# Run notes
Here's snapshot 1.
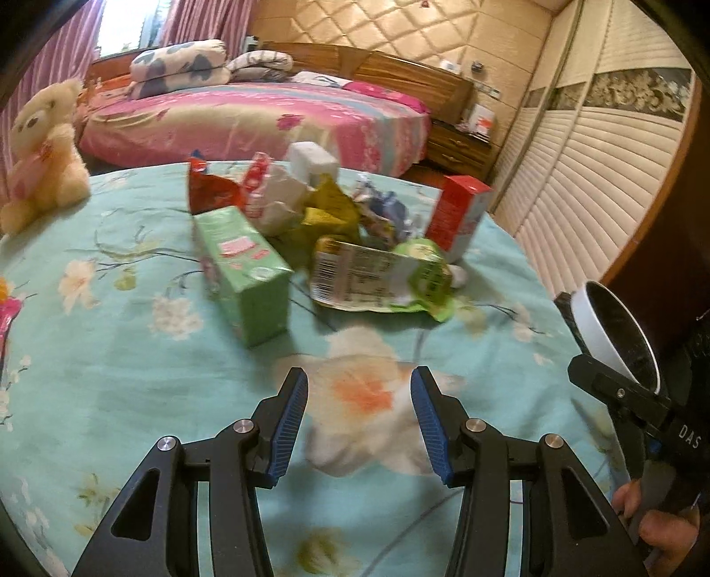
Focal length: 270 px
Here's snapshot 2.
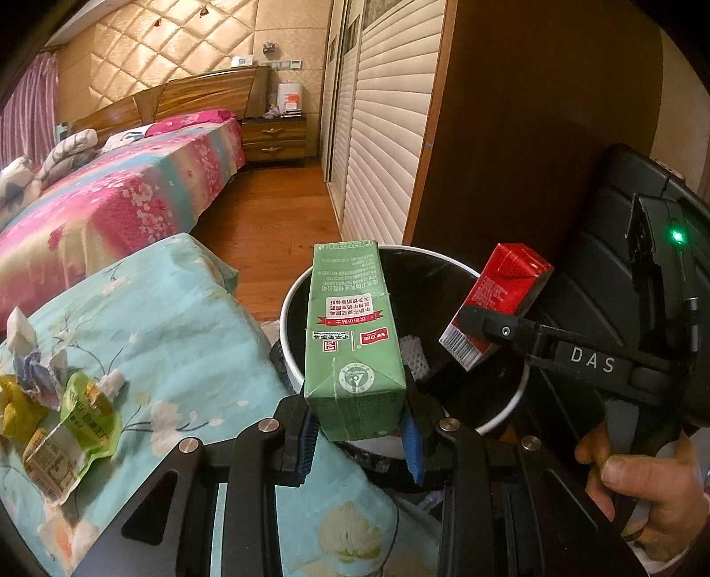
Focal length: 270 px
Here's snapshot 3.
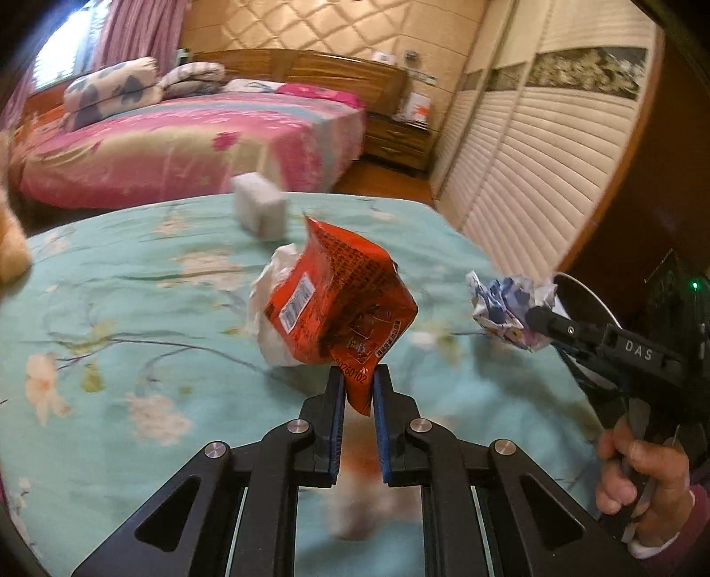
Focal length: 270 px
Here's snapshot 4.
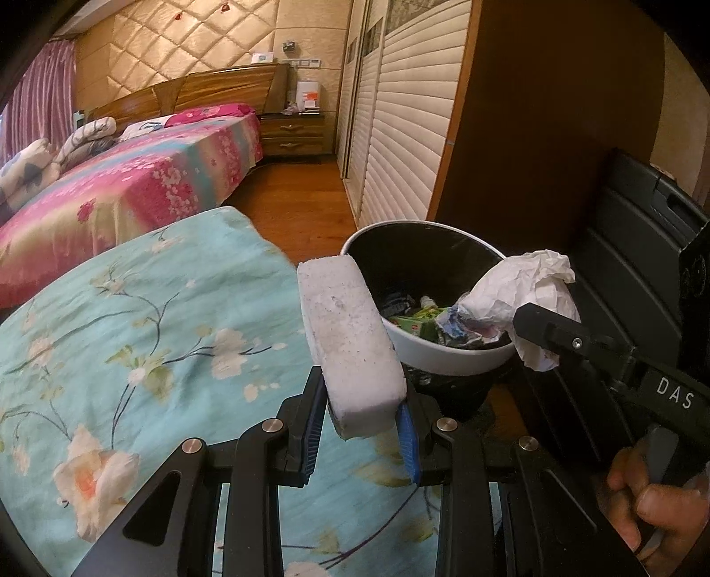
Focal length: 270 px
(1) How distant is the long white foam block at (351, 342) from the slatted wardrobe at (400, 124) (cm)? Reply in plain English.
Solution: I'd say 72.7 centimeters.
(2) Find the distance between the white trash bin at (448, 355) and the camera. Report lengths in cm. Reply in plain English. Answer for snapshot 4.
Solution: Its depth is about 16.5 centimeters.
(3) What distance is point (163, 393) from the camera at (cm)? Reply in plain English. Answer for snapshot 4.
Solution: Its depth is about 15.0 centimeters.
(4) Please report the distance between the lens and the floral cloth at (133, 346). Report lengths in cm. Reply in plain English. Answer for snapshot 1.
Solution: The camera is 13.9 centimeters from the floral cloth at (133, 346).
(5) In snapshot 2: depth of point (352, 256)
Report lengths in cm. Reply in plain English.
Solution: I'd say 12.8 centimeters.
